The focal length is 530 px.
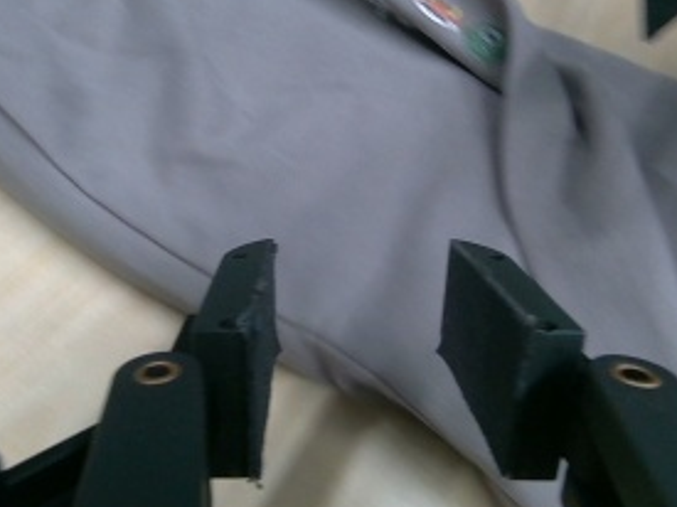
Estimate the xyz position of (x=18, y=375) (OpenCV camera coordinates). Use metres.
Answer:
(-0.078, 0.030, 0.127)

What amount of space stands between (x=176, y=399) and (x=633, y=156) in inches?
7.85

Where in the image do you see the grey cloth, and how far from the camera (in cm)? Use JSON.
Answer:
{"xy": [286, 126], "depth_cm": 18.1}

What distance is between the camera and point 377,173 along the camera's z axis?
0.587ft

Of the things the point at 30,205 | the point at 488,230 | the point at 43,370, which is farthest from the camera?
the point at 488,230

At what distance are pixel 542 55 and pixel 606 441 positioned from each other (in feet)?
0.65

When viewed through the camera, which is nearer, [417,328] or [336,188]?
[417,328]

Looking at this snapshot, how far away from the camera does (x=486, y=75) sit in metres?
0.21

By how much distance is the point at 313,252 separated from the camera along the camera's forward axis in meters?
0.16

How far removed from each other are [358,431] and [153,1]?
169 millimetres

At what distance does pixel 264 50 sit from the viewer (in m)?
0.20

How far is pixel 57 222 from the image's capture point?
148 millimetres

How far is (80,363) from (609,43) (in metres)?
0.26

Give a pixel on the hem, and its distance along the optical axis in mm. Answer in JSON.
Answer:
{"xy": [326, 348], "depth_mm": 135}

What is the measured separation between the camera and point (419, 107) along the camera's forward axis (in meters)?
0.20

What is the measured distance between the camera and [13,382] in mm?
125

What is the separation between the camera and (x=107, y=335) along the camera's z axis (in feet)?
0.45

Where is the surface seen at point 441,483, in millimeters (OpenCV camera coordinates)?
(25, 57, 134)

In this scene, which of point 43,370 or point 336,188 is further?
point 336,188
